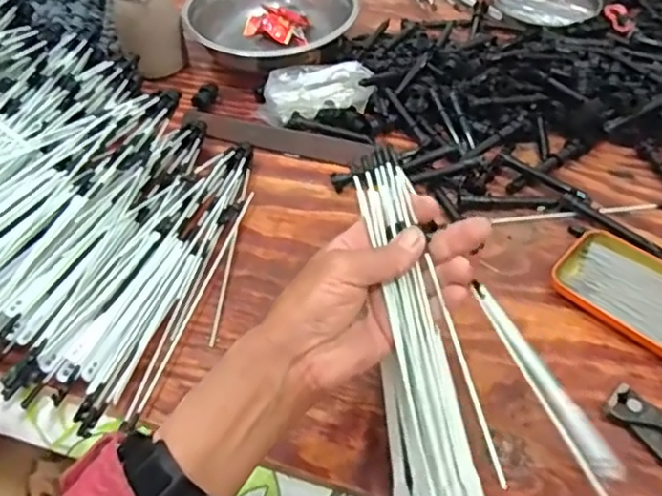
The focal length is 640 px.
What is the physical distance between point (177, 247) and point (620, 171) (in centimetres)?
44.8

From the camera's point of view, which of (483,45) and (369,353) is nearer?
(369,353)

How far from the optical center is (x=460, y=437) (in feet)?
1.431

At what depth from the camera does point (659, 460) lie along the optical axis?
1.559ft

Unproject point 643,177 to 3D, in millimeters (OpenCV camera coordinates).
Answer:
(308, -75, 656)

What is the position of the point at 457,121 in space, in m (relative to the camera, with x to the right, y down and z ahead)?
(0.133, -0.140, 0.685)

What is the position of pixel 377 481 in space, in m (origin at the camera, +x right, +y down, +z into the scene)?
(0.030, 0.157, 0.472)

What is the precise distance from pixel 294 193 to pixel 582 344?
0.295 m

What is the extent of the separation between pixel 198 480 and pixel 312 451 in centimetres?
12.2

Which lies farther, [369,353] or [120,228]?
[120,228]

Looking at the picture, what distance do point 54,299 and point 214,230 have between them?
153mm

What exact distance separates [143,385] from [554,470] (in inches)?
11.96

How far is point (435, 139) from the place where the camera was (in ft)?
2.235

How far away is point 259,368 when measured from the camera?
385mm

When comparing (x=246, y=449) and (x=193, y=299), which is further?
(x=193, y=299)

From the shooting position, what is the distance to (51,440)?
0.524m

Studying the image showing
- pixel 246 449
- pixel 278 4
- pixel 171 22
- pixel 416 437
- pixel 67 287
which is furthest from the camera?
pixel 278 4

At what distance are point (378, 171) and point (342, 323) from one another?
4.56 inches

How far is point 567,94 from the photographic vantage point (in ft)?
2.313

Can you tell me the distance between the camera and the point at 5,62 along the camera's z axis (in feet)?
1.973

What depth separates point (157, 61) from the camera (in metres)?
0.776

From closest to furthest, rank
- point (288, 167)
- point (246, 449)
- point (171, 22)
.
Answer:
point (246, 449) < point (288, 167) < point (171, 22)

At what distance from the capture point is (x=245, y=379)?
1.263 ft
